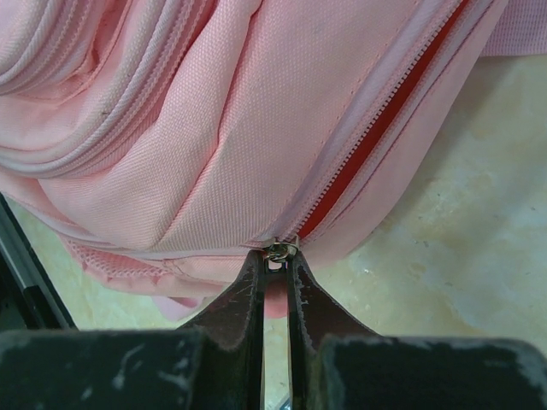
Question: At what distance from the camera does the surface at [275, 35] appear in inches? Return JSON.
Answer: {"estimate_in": 3.6}

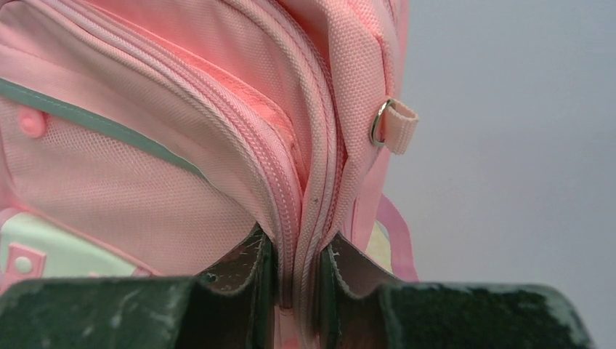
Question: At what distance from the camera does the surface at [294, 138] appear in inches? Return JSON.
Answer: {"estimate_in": 4.4}

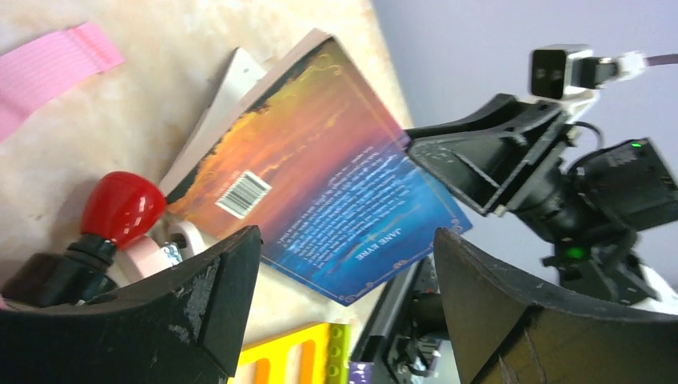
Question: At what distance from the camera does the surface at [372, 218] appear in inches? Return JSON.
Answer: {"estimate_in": 11.4}

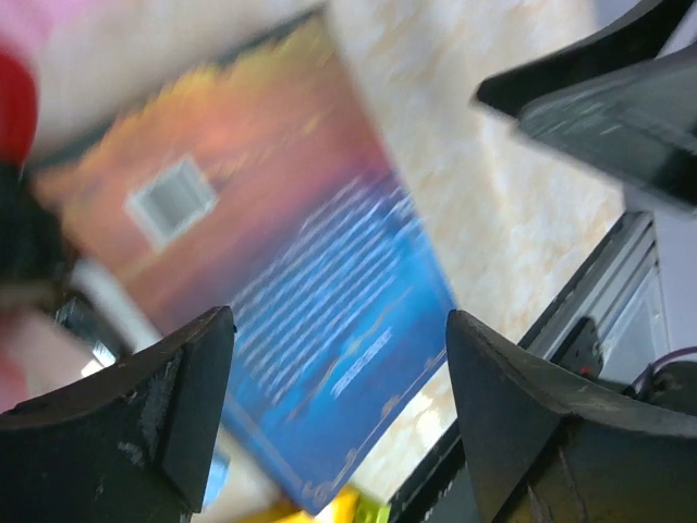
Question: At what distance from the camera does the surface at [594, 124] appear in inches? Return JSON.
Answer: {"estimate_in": 7.3}

